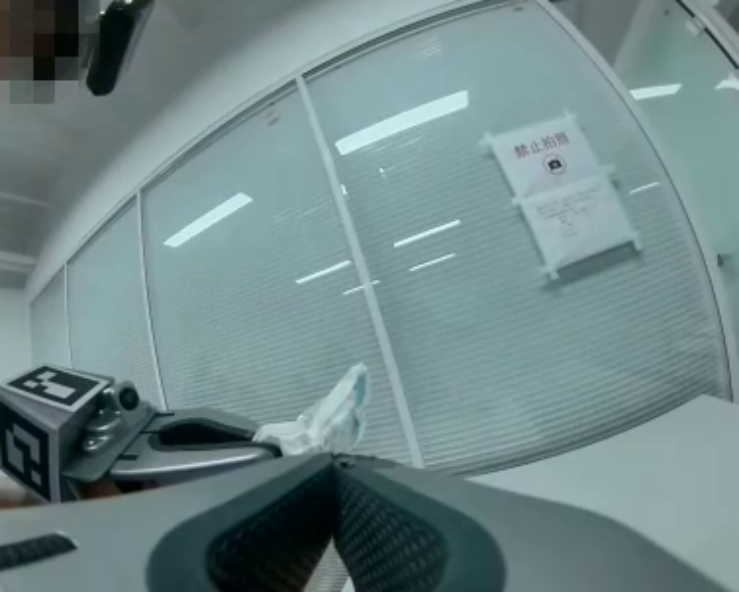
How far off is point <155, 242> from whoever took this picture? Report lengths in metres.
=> 1.280 m
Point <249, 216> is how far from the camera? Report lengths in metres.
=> 1.131 m
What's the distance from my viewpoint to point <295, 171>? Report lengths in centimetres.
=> 109.8 cm
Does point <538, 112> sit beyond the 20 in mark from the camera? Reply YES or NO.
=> YES
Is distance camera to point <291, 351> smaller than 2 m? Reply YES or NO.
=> YES
